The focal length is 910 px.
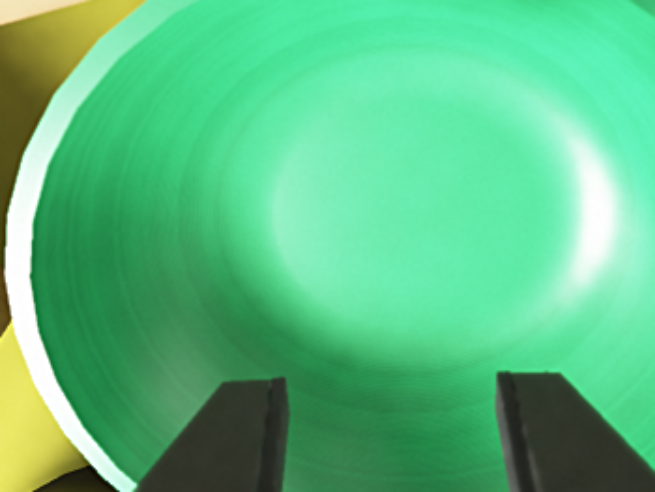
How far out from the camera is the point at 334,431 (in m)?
0.16

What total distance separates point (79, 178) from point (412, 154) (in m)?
0.05

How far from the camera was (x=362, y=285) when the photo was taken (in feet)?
0.51

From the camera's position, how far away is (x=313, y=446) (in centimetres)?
16.1

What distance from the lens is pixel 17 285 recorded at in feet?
0.41

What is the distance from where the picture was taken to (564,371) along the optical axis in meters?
0.15

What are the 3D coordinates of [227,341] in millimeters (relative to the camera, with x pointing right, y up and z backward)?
(-17, -16, -157)

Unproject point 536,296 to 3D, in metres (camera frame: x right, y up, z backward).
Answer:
(0.036, -0.009, -0.155)

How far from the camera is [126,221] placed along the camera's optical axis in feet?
0.46

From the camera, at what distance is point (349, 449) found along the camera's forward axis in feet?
0.53

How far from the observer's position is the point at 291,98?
13.9 centimetres
